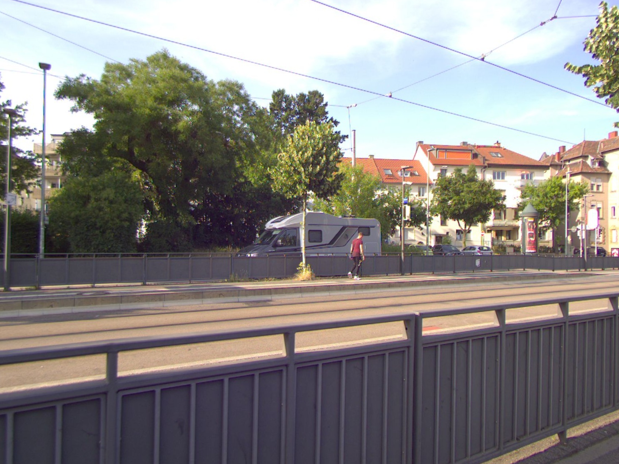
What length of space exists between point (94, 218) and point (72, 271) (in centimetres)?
772

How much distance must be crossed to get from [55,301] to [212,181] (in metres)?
16.4

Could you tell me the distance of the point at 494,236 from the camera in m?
64.8

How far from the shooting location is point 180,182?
25856 mm

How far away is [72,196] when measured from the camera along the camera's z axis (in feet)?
61.3

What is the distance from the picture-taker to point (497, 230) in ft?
223

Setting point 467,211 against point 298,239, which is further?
point 467,211

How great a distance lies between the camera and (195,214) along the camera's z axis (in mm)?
29444

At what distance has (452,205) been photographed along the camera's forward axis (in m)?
52.2

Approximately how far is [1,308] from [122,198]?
1294 centimetres

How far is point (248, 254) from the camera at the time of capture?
14513mm

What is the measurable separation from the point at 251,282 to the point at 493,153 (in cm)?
6273

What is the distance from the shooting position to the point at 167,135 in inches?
860

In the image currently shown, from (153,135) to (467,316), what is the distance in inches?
706

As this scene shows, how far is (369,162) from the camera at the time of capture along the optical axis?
64.5 meters

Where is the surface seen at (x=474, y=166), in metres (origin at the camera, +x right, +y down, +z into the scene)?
(24.72, -9.54, 64.04)

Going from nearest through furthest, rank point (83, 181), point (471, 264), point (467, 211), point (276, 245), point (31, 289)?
1. point (31, 289)
2. point (276, 245)
3. point (83, 181)
4. point (471, 264)
5. point (467, 211)

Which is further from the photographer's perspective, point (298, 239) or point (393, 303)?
point (298, 239)

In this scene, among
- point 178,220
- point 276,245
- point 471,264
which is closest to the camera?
point 276,245

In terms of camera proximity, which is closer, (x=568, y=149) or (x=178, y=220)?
(x=178, y=220)

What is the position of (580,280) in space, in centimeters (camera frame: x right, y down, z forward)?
(1163, 199, 1861)

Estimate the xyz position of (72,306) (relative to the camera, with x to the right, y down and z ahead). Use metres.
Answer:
(-5.27, 1.59, 8.97)

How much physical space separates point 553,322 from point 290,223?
12.0 metres
